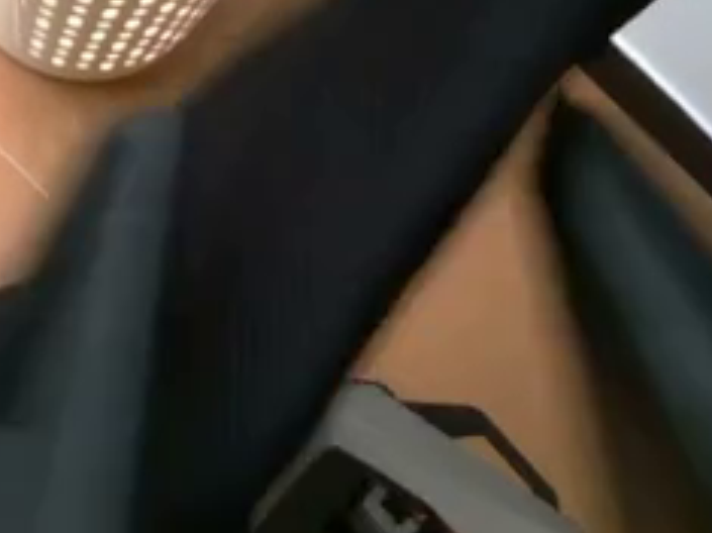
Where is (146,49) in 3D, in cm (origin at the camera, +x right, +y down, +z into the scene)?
(-27.6, -28.5, 125.9)

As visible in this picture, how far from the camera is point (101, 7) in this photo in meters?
1.076

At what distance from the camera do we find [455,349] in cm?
142.9

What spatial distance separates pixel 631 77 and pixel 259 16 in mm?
676

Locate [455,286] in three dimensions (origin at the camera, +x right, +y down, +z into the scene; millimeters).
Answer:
(142, 26, 1464)

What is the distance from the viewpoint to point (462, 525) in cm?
108.8

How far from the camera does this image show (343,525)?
1104mm

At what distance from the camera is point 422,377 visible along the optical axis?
139.0cm

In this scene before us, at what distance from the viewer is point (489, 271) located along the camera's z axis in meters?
1.499

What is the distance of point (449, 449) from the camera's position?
3.634ft

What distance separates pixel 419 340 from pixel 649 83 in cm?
67.4

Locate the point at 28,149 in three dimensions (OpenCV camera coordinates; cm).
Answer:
(-43.1, -15.3, 125.8)

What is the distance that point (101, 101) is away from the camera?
1323 millimetres

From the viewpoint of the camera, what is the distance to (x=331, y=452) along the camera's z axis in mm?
1044
